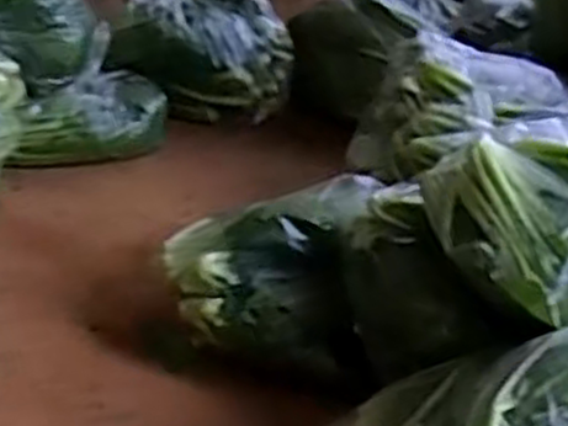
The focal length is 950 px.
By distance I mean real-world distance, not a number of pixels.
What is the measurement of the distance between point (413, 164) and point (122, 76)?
2.233 ft

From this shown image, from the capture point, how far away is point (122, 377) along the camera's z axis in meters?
1.136

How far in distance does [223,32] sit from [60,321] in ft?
2.424

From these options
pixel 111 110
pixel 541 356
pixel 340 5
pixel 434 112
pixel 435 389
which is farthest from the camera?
pixel 340 5

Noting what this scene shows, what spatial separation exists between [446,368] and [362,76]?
3.335ft

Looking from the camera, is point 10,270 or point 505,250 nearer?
point 505,250

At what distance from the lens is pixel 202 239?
3.928 feet

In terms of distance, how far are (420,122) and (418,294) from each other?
0.385m

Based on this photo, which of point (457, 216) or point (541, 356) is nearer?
point (541, 356)

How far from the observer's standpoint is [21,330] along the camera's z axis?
1253 millimetres

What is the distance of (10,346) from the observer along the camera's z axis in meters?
1.222

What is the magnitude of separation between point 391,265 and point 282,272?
5.55 inches

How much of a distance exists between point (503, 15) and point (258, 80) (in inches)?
18.53

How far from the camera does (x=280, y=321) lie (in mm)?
1142

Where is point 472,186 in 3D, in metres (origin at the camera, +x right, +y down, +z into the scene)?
(0.204, -0.028, 1.034)

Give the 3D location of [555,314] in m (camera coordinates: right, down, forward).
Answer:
(0.267, 0.100, 0.935)

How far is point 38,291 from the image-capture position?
4.390 feet

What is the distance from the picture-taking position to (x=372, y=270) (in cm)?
111.6

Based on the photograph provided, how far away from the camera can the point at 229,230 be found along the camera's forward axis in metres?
1.185

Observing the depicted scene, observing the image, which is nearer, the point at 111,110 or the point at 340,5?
the point at 111,110

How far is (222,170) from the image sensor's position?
1.662 meters

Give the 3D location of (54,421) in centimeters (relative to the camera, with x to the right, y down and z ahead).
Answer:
(-26.2, 23.9, 108.0)

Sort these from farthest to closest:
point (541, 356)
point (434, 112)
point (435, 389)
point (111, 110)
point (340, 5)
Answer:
point (340, 5), point (111, 110), point (434, 112), point (435, 389), point (541, 356)
